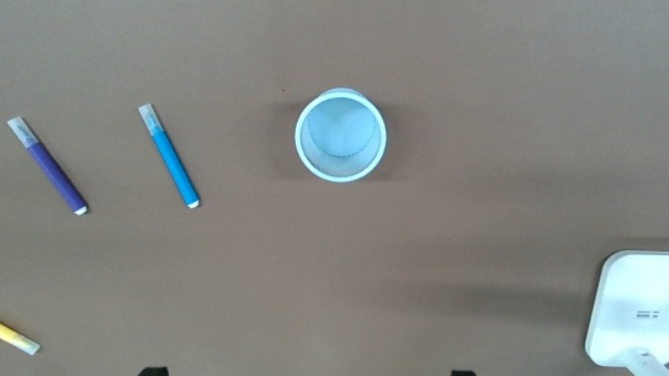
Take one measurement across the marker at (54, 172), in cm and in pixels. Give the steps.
Physical size ≈ 13.5 cm
Edges: (13, 118), (84, 212)
Apparent size = √((84 - 13)² + (212 - 118)²) = 118 px
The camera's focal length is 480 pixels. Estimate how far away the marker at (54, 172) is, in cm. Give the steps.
Distance = focal length · physical size / apparent size = 480 · 13.5 / 118 = 54.9 cm
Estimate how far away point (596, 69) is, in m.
0.540
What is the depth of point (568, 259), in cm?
61.5
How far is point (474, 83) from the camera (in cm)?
54.5
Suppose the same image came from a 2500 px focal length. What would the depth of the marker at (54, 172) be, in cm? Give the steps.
Distance = focal length · physical size / apparent size = 2500 · 13.5 / 118 = 286.0 cm
